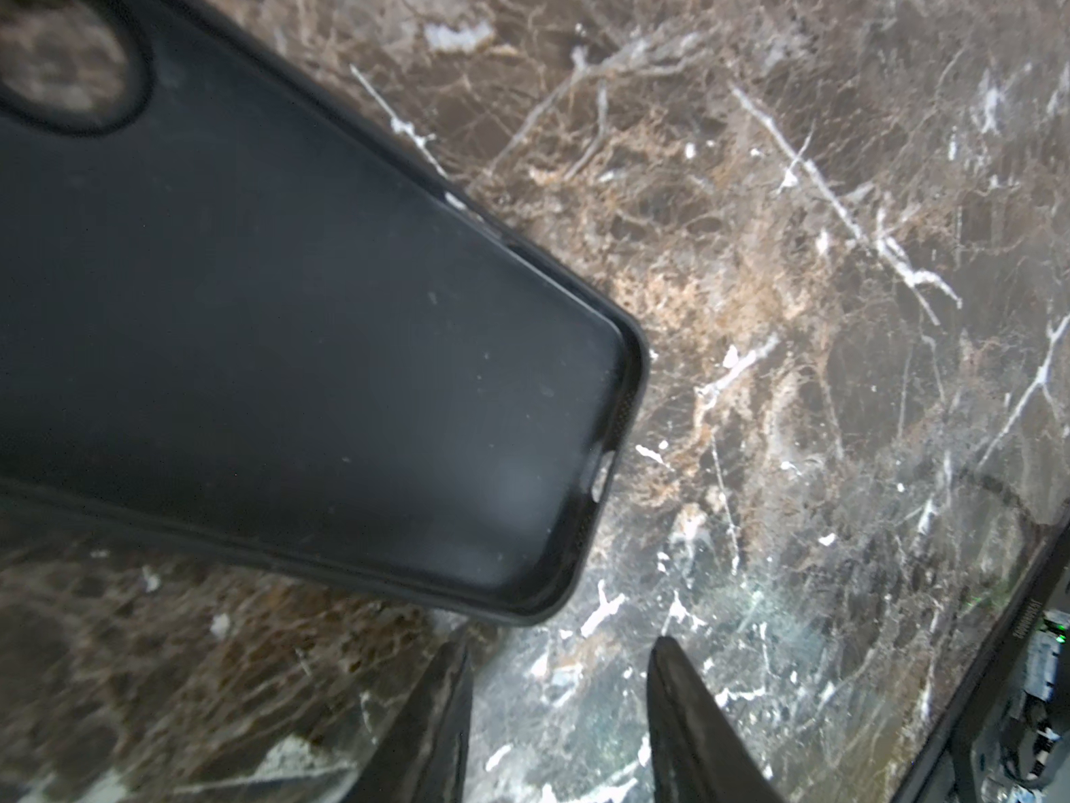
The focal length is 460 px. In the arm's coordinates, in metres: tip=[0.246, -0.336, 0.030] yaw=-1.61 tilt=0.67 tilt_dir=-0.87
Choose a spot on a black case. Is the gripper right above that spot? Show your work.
Black case: pixel (243, 352)
Where the gripper would land: (515, 630)
Error right in the picture ≈ -0.052 m
Error up in the picture ≈ 0.061 m
Picture right, in the arm's axes = (cos(yaw), sin(yaw)) = (cos(-1.61), sin(-1.61)) = (-0.039, -0.999)
Picture up, in the arm's axes = (-sin(yaw), cos(yaw)) = (0.999, -0.039)
Move = error right × picture right + error up × picture up = -0.052 × (-0.039, -0.999) + 0.061 × (0.999, -0.039) = (0.063, 0.050) m
New position = tip + move = (0.246, -0.336) + (0.063, 0.050) = (0.309, -0.286) m
Length of the move = √(0.063² + 0.050²) = 0.080 m
Lined up (within 0.02 m)? 0.080 ≥ 0.02, so no
